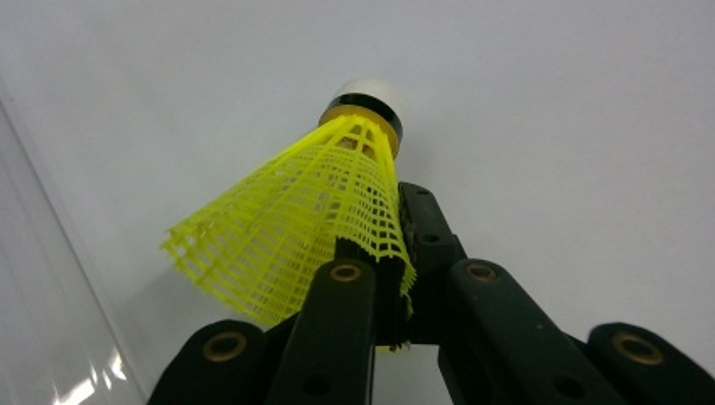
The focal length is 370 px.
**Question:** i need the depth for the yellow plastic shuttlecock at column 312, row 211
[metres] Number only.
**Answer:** 0.091

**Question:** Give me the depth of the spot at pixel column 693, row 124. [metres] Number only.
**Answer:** 0.146

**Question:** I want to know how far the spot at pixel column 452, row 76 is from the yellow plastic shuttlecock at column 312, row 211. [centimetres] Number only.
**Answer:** 10.2

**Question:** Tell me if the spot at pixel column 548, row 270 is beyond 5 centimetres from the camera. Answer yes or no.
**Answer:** Yes.

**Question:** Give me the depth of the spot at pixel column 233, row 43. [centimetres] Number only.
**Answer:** 16.8

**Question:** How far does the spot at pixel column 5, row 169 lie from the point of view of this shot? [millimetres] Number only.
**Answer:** 142

